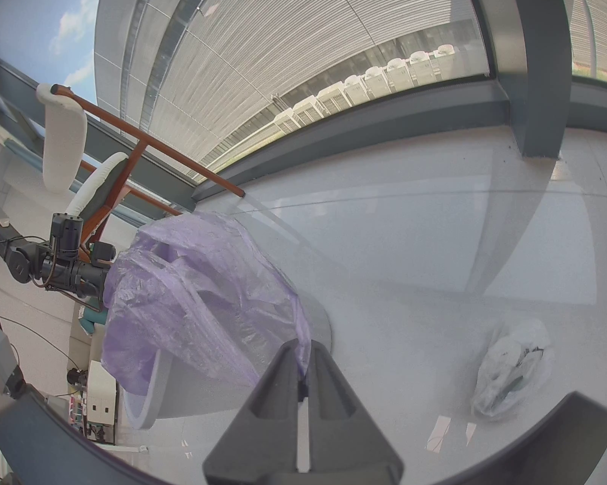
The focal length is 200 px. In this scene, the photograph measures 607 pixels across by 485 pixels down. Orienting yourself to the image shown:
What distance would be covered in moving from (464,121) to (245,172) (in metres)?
0.642

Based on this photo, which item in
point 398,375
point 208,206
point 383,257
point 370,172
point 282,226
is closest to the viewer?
point 398,375

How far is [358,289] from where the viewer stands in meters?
0.288

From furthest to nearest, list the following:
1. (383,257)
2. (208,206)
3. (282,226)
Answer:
(208,206), (282,226), (383,257)

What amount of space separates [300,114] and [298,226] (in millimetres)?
311

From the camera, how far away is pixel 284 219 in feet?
1.575

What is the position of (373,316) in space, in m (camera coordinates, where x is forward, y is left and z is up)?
(0.256, -0.098, -0.103)

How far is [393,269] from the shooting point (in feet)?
0.870

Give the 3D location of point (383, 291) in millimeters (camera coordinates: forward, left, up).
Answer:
(262, -112, -69)

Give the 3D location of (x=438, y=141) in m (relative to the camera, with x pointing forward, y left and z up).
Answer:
(0.286, -0.241, 0.181)

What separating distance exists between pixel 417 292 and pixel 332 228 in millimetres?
191

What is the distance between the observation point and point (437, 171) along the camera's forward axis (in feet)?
0.890

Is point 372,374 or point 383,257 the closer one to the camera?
point 372,374

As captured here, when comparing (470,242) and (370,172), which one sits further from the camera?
(370,172)

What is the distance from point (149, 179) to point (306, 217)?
108.0cm

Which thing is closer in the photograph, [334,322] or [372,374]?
[372,374]

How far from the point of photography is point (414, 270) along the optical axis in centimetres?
24.5

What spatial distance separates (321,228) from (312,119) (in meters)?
0.314

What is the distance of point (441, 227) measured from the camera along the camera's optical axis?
23.9 centimetres

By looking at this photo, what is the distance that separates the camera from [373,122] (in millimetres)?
334

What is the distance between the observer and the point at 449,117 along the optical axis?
0.818 ft

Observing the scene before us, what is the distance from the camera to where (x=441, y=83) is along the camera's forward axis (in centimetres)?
25.1

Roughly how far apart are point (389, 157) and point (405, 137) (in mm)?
53
